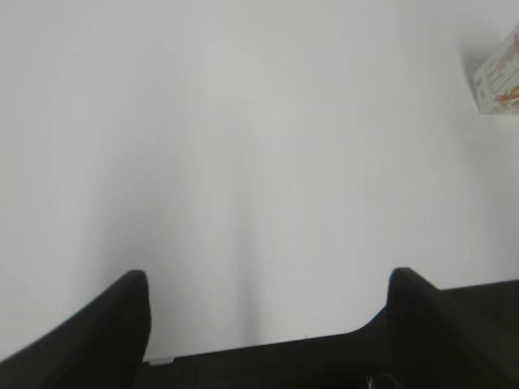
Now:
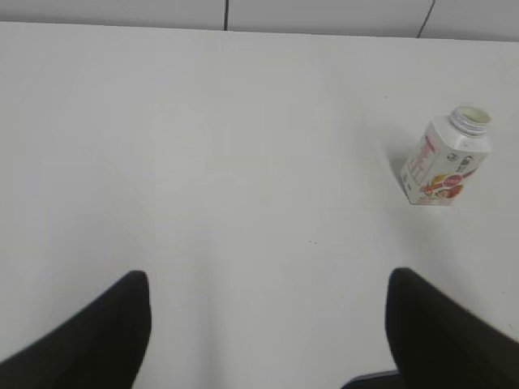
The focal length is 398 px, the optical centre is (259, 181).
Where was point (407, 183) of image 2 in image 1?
[480, 89]
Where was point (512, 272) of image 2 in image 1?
out of view
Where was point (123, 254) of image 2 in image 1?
[175, 174]
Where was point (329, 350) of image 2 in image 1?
[377, 271]
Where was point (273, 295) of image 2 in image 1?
[323, 217]
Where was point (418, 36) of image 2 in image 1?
out of view
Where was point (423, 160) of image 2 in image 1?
[506, 64]
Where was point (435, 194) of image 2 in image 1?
[511, 104]
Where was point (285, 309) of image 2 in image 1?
[334, 231]
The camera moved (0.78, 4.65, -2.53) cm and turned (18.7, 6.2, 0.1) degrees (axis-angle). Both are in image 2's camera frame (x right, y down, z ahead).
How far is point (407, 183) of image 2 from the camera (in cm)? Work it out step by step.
Same point in image 1: (480, 89)
Lens distortion: small
Without the rotation = (480, 89) rotated by (-18.7, -6.2, -0.1) degrees = (423, 222)
Parallax in y = 222 − 183 = 39 px
Pixels from centre = 222 − 181 = 41 px
Depth = (focal length × move down − pixels from centre × move ahead) ÷ parallax = (398 × 4.65 − 41 × (-2.53)) ÷ 39 = (1850.7 − (-103.73)) ÷ 39 = 1954.43 ÷ 39 = 50.1 cm
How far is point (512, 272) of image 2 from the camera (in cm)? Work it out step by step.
Same point in image 1: out of view, so can't triangulate
Depth ≈ 43.1 cm
